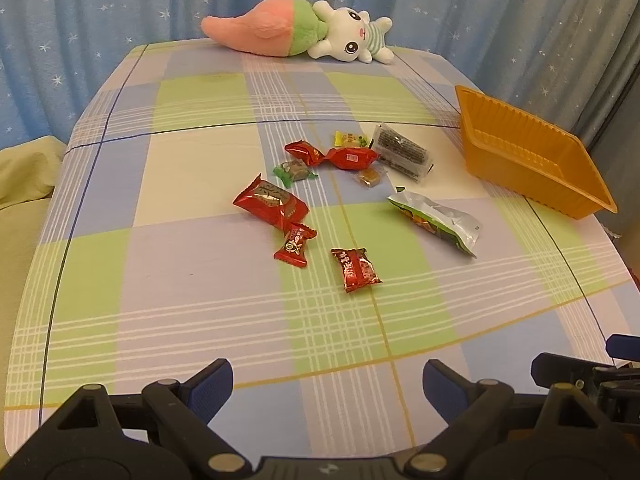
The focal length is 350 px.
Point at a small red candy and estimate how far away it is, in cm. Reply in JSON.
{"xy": [294, 245], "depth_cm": 31.2}
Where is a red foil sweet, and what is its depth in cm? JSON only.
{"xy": [354, 269], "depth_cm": 30.8}
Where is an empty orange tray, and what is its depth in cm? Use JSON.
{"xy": [577, 172], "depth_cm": 47.9}
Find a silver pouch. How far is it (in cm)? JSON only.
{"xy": [438, 218], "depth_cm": 35.2}
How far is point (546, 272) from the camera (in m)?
0.370
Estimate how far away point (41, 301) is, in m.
0.250
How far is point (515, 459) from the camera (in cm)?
5.5
